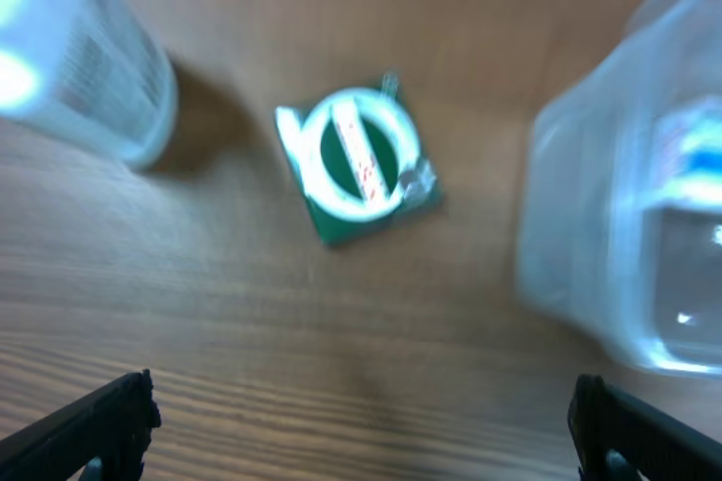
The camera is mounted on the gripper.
[request] Going by the photo, to move the dark green Zam-Buk box at [356, 152] to where the white bottle is, would you go right or left?
[reply] left
[request] Looking from the white bottle in the image, is the dark green Zam-Buk box at [356, 152] up or down?
[reply] down
[request] Given a maximum jaw aperture of 5 cm, is the dark green Zam-Buk box at [356, 152] too wide to be grasped between the jaws? Yes or no?
[reply] yes
[request] The white bottle is the target. Does the dark green Zam-Buk box at [356, 152] need to go farther from the camera or closer to it to reach it? Answer with one word.
[reply] closer
